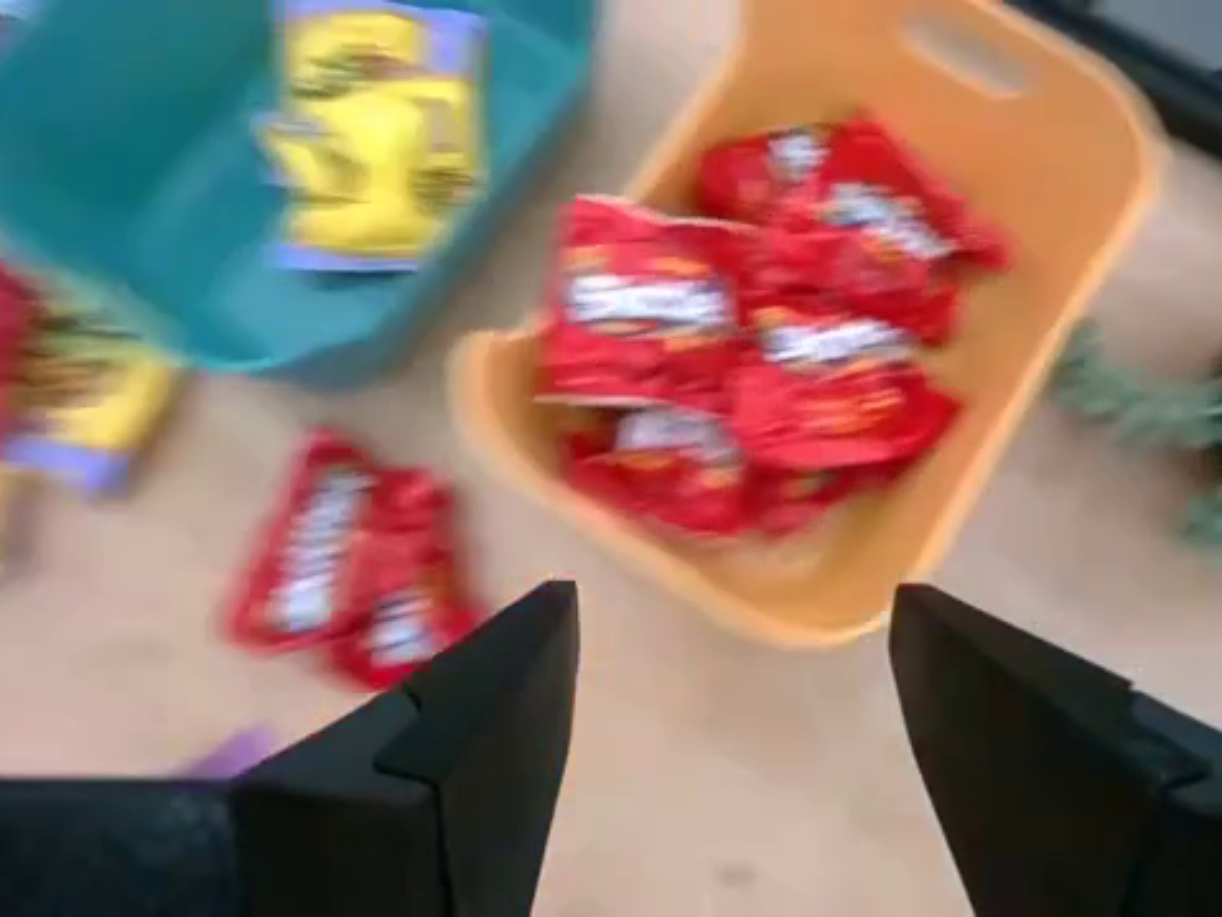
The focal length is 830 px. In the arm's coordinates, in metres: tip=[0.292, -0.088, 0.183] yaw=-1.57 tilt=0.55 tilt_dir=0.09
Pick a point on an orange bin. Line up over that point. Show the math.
Orange bin: pixel (1039, 177)
Spot straight below the gripper: (715, 614)
Error right in the picture ≈ 0.115 m
Error up in the picture ≈ 0.151 m
Picture right, in the arm's axes = (cos(yaw), sin(yaw)) = (cos(-1.57), sin(-1.57)) = (0.001, -1.000)
Picture up, in the arm's axes = (-sin(yaw), cos(yaw)) = (1.000, 0.001)
Move = error right · picture right + error up · picture up = 0.115 · (0.001, -1.000) + 0.151 · (1.000, 0.001) = (0.151, -0.115) m
Goal = tip + move = (0.292, -0.088) + (0.151, -0.115) = (0.443, -0.203) m
Length of the move = √(0.151² + (-0.115)²) = 0.190 m
Lined up before moving (within 0.02 m)? 0.190 ≥ 0.02, so no
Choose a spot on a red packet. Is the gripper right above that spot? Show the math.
Red packet: pixel (339, 561)
Spot straight below the gripper: (715, 614)
Error right in the picture ≈ -0.126 m
Error up in the picture ≈ 0.017 m
Picture right, in the arm's axes = (cos(yaw), sin(yaw)) = (cos(-1.57), sin(-1.57)) = (0.001, -1.000)
Picture up, in the arm's axes = (-sin(yaw), cos(yaw)) = (1.000, 0.001)
Move = error right · picture right + error up · picture up = -0.126 · (0.001, -1.000) + 0.017 · (1.000, 0.001) = (0.017, 0.126) m
Goal = tip + move = (0.292, -0.088) + (0.017, 0.126) = (0.309, 0.038) m
Length of the move = √(0.017² + 0.126²) = 0.127 m
Lined up (within 0.02 m)? 0.127 ≥ 0.02, so no
